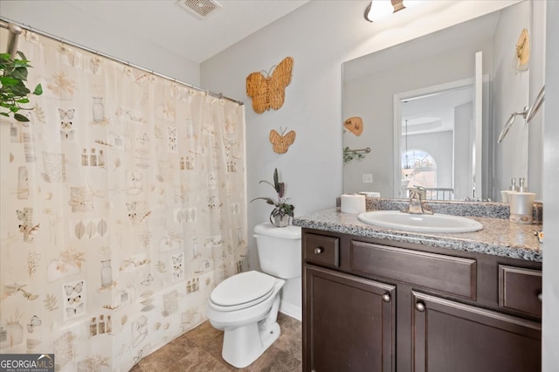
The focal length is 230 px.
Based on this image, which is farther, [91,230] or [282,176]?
[282,176]

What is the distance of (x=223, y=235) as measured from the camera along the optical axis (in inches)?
77.2

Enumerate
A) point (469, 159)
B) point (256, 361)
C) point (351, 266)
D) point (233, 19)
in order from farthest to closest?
1. point (233, 19)
2. point (256, 361)
3. point (469, 159)
4. point (351, 266)

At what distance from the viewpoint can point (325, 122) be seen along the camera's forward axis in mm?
1635

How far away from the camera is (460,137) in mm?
1201

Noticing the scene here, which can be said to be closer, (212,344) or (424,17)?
(424,17)

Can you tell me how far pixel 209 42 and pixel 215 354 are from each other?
2505 millimetres

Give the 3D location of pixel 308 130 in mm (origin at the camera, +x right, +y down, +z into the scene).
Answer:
(220, -416, 1713)

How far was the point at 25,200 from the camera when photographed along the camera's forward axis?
1.07m

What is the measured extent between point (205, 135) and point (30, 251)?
3.89 feet

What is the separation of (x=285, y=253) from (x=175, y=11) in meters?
1.98

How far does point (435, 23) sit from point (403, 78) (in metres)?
0.29

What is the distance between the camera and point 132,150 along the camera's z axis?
4.64 ft

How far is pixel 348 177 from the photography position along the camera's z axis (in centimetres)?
155

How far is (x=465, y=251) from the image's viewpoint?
752 millimetres

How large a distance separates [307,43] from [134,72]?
1.20m

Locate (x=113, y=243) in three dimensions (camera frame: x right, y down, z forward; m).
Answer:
(-0.97, 0.33, 1.33)

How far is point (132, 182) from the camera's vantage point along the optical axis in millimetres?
1417

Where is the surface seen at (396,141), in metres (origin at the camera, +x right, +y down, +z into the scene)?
(0.72, -0.27, 1.41)

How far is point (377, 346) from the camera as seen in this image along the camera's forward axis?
0.94 meters

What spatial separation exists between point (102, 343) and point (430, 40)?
2.49m

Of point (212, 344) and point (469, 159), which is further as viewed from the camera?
point (212, 344)

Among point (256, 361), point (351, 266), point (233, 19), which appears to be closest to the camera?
point (351, 266)
